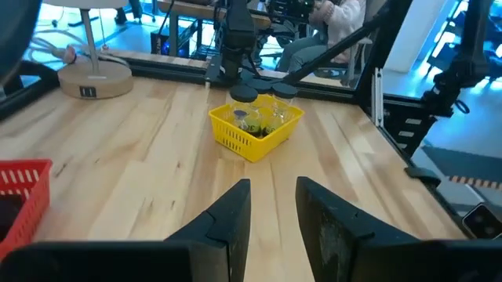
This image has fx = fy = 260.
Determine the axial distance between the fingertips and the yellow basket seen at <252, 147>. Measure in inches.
The yellow basket seen at <252, 147> is 10.9 in ahead.

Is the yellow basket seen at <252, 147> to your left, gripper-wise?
yes

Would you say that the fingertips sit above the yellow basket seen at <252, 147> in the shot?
No.

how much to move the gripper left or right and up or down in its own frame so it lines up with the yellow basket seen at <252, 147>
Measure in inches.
Aligning the claw with the yellow basket seen at <252, 147> in the gripper frame takes 0.5 in left and 3.4 in down.

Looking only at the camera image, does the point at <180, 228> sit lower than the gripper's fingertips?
Yes.

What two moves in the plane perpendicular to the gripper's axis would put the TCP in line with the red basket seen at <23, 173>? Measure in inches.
The sideways and vertical offset from the gripper's axis to the red basket seen at <23, 173> is 10.4 in left and 2.8 in down.

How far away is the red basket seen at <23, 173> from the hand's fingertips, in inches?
12.4 in.

